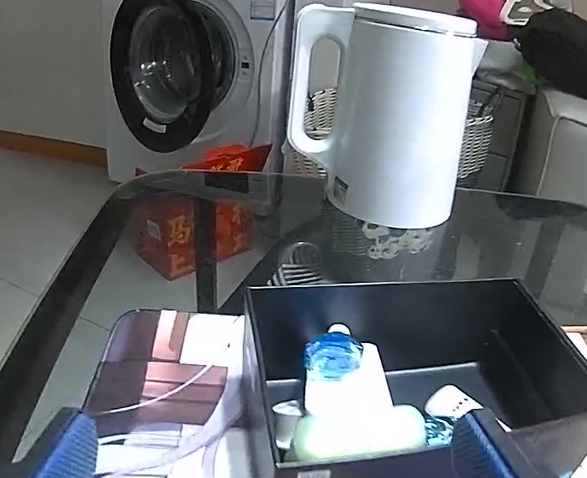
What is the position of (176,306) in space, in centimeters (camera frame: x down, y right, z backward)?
(5.1, -9.0, -37.4)

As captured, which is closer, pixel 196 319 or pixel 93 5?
pixel 196 319

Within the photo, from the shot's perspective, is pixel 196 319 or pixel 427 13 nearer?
pixel 196 319

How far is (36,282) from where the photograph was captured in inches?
43.53

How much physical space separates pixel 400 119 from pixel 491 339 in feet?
0.79

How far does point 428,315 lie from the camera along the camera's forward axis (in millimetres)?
303

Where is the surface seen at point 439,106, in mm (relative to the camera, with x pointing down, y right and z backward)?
(-132, 144, -467)

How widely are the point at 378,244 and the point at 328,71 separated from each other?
81.5cm

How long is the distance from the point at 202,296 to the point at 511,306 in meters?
0.23

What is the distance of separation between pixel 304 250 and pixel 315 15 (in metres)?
0.24

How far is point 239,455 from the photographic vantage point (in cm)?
25.1

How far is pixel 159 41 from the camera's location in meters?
1.32

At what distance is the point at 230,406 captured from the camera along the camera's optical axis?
0.28m

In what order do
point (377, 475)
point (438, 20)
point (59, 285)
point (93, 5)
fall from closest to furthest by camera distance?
point (377, 475) < point (59, 285) < point (438, 20) < point (93, 5)

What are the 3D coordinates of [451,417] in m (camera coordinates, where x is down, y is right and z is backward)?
(0.101, 0.091, -0.264)

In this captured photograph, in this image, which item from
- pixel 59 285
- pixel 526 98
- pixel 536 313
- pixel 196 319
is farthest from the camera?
pixel 526 98

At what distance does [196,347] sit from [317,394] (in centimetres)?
12.6

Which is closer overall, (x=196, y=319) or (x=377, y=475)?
(x=377, y=475)

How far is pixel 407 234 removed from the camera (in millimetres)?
506

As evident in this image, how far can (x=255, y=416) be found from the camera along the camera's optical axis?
231 mm

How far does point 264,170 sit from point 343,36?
0.69 metres

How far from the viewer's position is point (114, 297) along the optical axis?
38.1cm

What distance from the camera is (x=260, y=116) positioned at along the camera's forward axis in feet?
4.28
